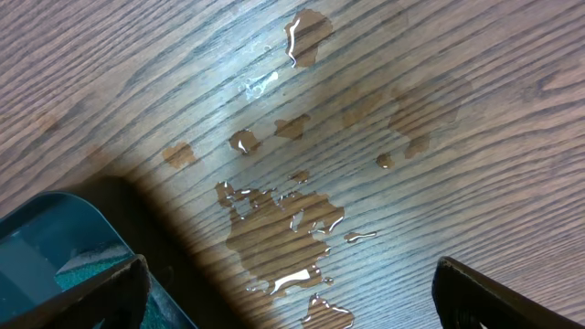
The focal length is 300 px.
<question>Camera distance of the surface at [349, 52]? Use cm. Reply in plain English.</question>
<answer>The z-distance from the camera to the surface at [349, 52] is 16.6 cm.</answer>
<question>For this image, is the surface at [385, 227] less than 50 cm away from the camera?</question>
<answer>yes</answer>
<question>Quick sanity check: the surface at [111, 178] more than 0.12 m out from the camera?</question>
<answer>yes</answer>
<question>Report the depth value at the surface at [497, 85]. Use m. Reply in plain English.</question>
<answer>Relative to the camera, the surface at [497, 85] sits at a depth of 0.169 m.</answer>
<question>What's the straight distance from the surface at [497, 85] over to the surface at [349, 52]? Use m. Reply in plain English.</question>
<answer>The surface at [349, 52] lies at a distance from the surface at [497, 85] of about 0.088 m.</answer>
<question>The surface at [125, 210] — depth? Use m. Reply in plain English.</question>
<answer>The z-distance from the camera to the surface at [125, 210] is 0.174 m.</answer>
